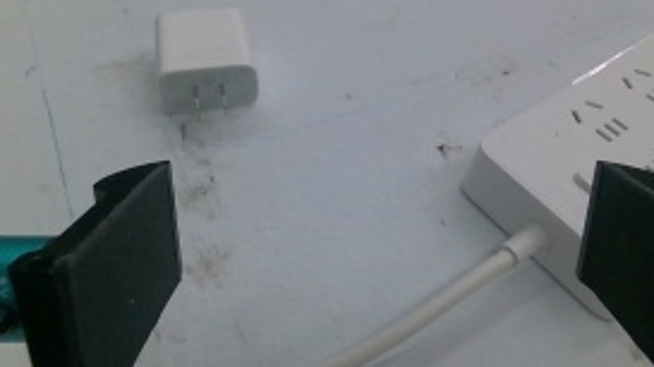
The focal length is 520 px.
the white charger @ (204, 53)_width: 43mm
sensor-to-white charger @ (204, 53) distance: 247mm
